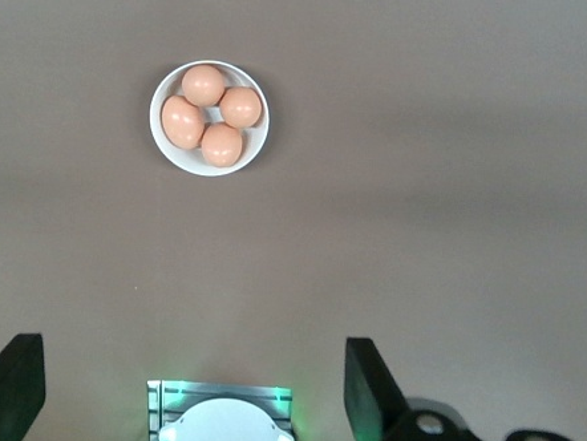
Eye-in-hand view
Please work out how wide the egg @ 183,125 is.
4.8 centimetres.

